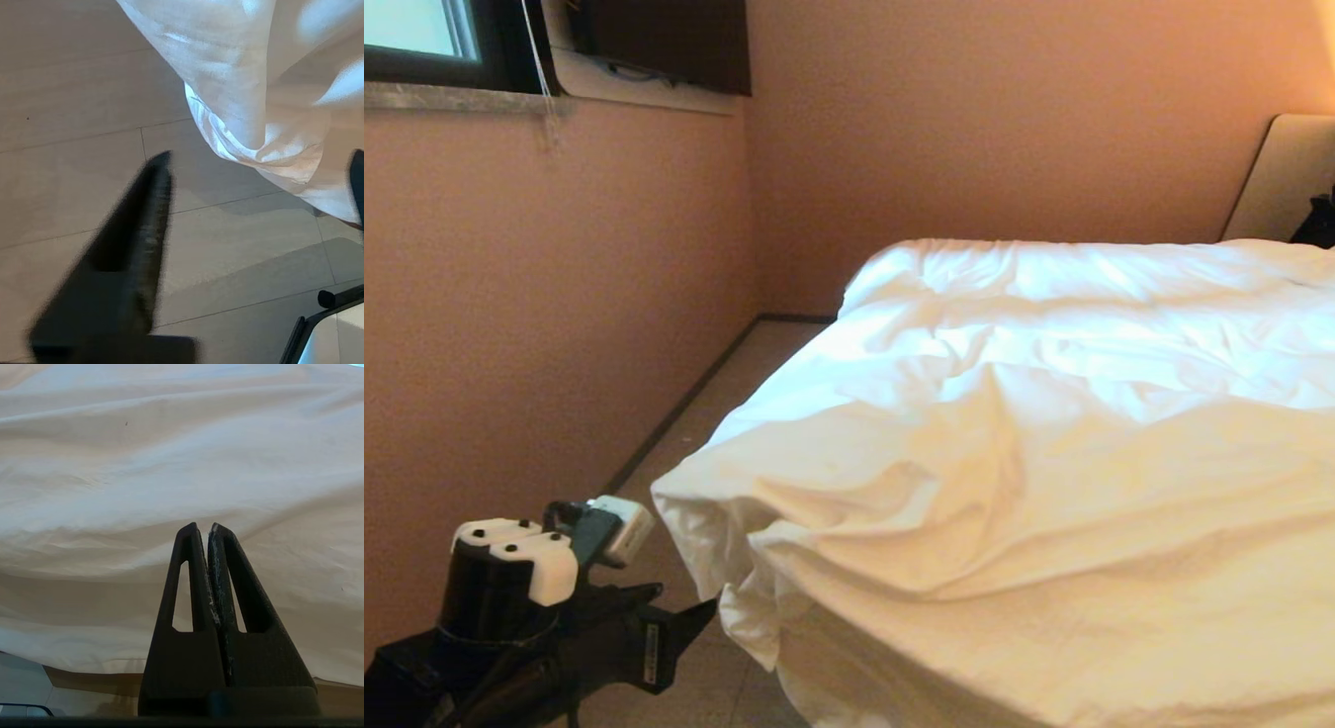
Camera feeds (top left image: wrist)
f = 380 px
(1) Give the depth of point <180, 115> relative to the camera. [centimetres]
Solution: 80.1 cm.
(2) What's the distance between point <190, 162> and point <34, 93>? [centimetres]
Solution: 36.7 cm.
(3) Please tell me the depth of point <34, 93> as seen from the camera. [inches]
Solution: 32.8 in.
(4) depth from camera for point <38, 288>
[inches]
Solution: 27.7 in.
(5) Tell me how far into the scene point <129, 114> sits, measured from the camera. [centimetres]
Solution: 80.5 cm.
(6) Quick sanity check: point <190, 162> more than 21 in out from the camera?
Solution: Yes.
